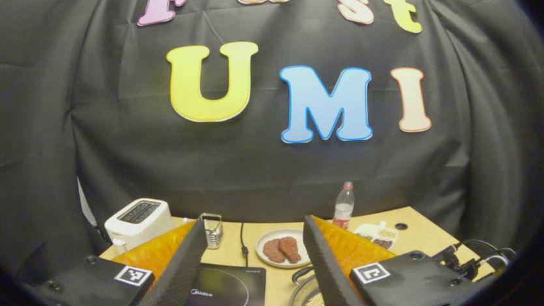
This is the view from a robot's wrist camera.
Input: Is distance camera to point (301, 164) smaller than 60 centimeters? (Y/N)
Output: N
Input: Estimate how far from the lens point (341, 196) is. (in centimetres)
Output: In camera coordinates, point (341, 196) has a depth of 69.2 centimeters.
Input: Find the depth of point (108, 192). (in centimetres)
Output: The range from the camera to point (108, 192) is 74.7 centimeters.
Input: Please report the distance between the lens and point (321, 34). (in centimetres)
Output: Along the camera's viewing axis, point (321, 34) is 68.0 centimeters out.
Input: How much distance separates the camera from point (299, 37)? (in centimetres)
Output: The estimated depth of point (299, 37) from the camera is 67.9 centimeters.
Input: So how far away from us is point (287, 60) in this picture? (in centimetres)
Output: Point (287, 60) is at a depth of 69.8 centimeters.
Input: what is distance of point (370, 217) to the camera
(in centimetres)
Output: The z-distance from the camera to point (370, 217) is 79.6 centimeters.
